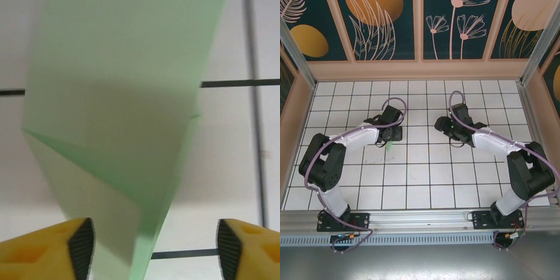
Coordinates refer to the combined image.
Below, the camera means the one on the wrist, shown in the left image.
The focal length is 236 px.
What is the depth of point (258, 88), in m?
0.143
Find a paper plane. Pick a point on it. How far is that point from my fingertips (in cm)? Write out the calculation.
Where the fingertips would meet: pixel (155, 229), depth ≈ 9.4 cm
Paper plane: pixel (123, 118), depth ≈ 13.7 cm
Forward = object depth − fingertip depth = 13.7 − 9.4 = 4.3 cm
Right of the fingertips ≈ -1.8 cm
Down from the fingertips ≈ -4.9 cm
Straight-line distance = √(forward² + right² + down²) = √(4.3² + (-1.8)² + (-4.9)²) = 6.8 cm
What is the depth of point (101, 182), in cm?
13.5
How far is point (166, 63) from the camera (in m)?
0.139
